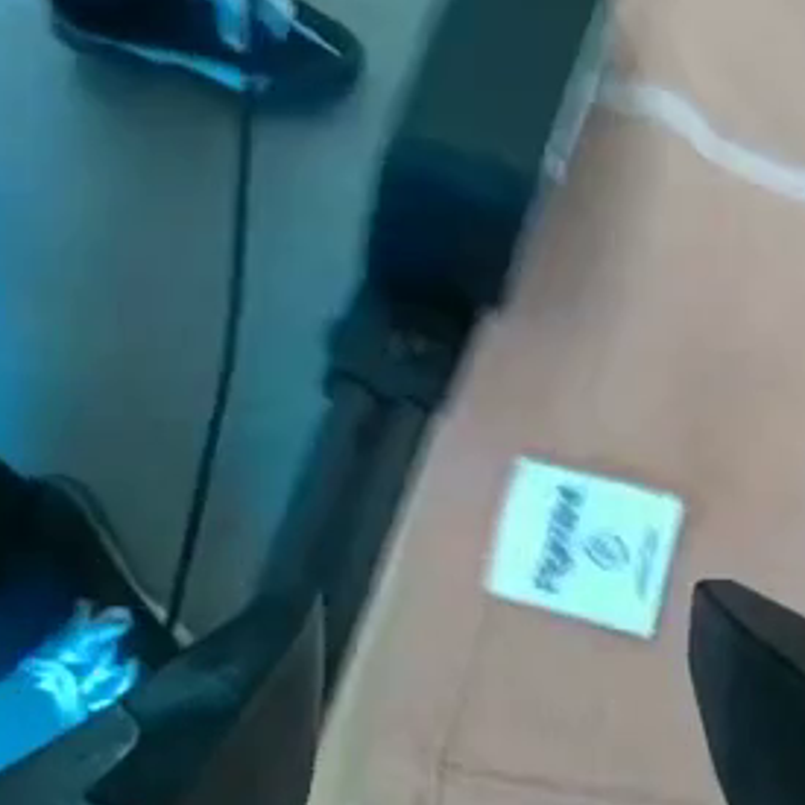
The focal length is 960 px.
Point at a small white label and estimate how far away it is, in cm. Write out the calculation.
Pixel: (583, 548)
Endpoints: (499, 526), (669, 568)
Size in the image = sqrt((669 - 499)^2 + (568 - 526)^2) = 175 px
Physical size ≈ 3.2 cm
Depth = focal length * physical size / size in the image = 960 * 3.2 / 175 = 17.6 cm
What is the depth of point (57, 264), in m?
0.169
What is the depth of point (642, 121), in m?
0.190
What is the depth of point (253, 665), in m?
0.082
